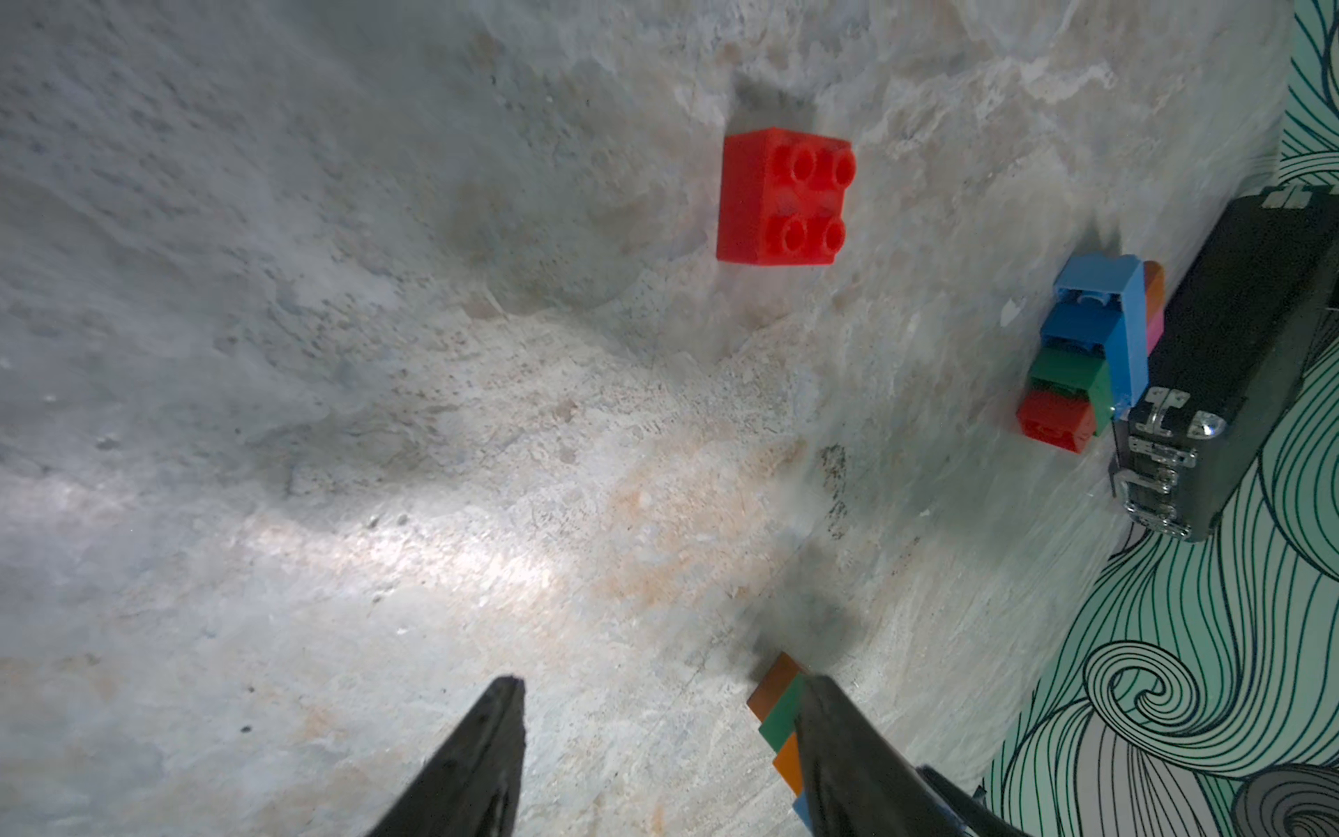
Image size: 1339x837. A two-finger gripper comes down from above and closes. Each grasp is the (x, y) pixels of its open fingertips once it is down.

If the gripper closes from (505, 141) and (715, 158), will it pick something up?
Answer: No

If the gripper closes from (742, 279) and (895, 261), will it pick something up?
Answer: No

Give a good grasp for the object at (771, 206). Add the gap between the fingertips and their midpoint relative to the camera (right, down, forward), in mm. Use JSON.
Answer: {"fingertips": [[665, 209], [855, 199]], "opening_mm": 76, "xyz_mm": [34, -63, 142]}

